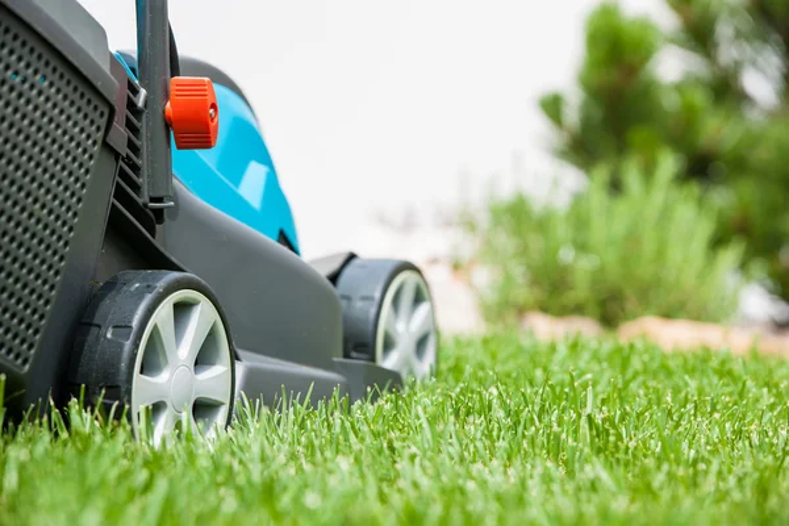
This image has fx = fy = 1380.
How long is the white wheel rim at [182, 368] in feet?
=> 0.5ft
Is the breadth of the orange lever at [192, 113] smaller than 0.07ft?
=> No
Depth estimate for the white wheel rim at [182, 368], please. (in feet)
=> 4.2ft
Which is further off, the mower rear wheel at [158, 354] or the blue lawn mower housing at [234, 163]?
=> The blue lawn mower housing
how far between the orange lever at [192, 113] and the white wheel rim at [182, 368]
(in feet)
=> 0.8ft
